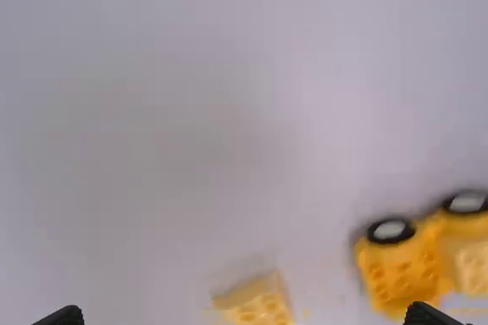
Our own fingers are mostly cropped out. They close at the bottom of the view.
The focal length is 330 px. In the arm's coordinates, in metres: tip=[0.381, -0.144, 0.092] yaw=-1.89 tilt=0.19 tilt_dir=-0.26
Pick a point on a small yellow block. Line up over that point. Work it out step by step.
Small yellow block: pixel (256, 305)
Where the gripper would land: (246, 208)
Offset right in the image ≈ 0.006 m
Offset up in the image ≈ -0.058 m
Image right, in the arm's axes = (cos(yaw), sin(yaw)) = (cos(-1.89), sin(-1.89)) = (-0.314, -0.949)
Image up, in the arm's axes = (-sin(yaw), cos(yaw)) = (0.949, -0.314)
Move = offset right · image right + offset up · image up = 0.006 · (-0.314, -0.949) + (-0.058) · (0.949, -0.314) = (-0.057, 0.013) m
New position = tip + move = (0.381, -0.144) + (-0.057, 0.013) = (0.324, -0.131) m
Distance to move = √((-0.057)² + 0.013²) = 0.058 m
Lined up before the move (within 0.02 m)? 0.058 ≥ 0.02, so no
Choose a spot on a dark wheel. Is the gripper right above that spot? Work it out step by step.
Dark wheel: pixel (390, 231)
Where the gripper would land: (246, 208)
Offset right in the image ≈ 0.087 m
Offset up in the image ≈ -0.011 m
Image right, in the arm's axes = (cos(yaw), sin(yaw)) = (cos(-1.89), sin(-1.89)) = (-0.314, -0.949)
Image up, in the arm's axes = (-sin(yaw), cos(yaw)) = (0.949, -0.314)
Move = offset right · image right + offset up · image up = 0.087 · (-0.314, -0.949) + (-0.011) · (0.949, -0.314) = (-0.038, -0.079) m
New position = tip + move = (0.381, -0.144) + (-0.038, -0.079) = (0.343, -0.223) m
Distance to move = √((-0.038)² + (-0.079)²) = 0.088 m
Lined up (within 0.02 m)? 0.088 ≥ 0.02, so no
